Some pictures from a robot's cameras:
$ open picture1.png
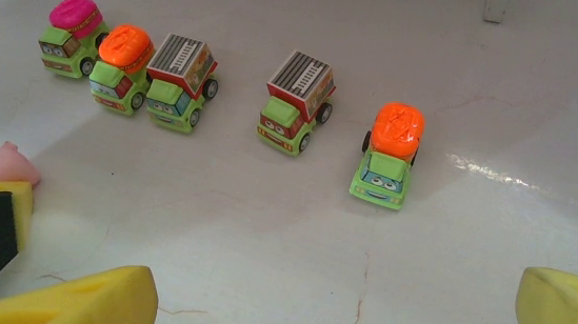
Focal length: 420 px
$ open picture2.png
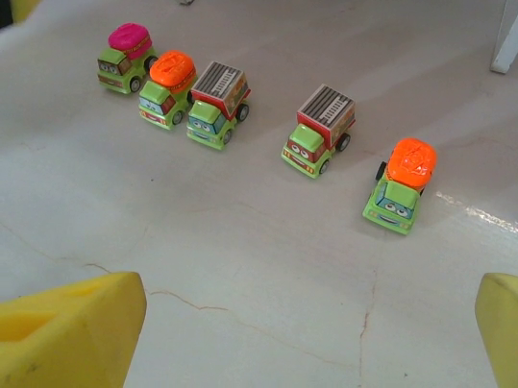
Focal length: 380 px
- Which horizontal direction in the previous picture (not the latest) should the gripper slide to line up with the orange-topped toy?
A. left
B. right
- B
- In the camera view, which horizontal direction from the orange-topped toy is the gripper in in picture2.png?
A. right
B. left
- A
